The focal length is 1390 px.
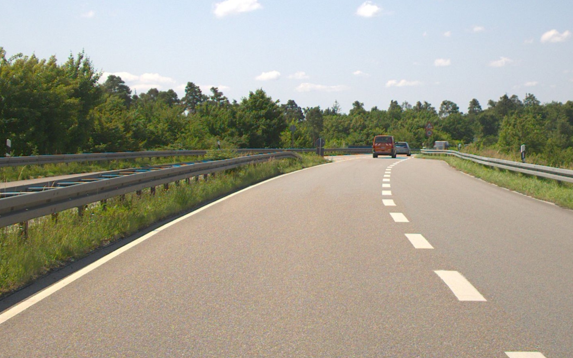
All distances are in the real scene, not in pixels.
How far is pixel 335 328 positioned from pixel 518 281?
4.34 metres

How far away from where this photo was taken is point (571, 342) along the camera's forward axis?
34.3 feet

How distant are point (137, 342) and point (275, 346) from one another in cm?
108

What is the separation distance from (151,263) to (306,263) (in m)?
1.85

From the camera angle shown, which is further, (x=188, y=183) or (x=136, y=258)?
(x=188, y=183)

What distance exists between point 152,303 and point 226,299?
797 millimetres

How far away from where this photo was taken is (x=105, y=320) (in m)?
11.5

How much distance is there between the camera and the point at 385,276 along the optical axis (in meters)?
15.2

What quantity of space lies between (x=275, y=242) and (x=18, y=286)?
697cm

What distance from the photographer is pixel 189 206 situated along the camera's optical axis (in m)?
27.2

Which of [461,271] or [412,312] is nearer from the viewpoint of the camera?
[412,312]

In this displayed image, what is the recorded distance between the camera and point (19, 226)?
1451 centimetres

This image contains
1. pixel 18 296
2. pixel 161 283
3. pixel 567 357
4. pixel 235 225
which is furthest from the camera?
pixel 235 225

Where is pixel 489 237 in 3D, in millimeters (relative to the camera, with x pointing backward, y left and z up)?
(-21199, -3116, -886)

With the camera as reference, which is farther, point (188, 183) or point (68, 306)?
point (188, 183)

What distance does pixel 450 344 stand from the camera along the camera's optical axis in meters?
10.3

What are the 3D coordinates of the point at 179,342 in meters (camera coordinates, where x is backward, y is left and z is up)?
(-10.52, 0.80, -1.22)

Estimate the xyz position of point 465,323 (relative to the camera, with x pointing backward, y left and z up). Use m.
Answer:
(-11.45, -1.48, -1.18)

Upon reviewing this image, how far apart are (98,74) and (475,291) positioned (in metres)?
55.8

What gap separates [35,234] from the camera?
16726mm

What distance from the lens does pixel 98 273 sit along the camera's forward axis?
50.5 feet

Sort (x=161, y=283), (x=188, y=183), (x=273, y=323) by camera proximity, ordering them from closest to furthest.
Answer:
1. (x=273, y=323)
2. (x=161, y=283)
3. (x=188, y=183)

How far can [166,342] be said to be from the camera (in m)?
10.2
